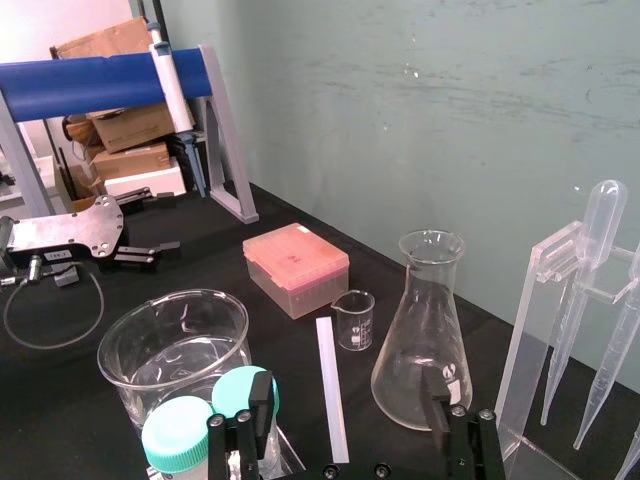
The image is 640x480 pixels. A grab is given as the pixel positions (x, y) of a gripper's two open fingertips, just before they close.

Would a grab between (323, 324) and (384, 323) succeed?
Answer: Yes

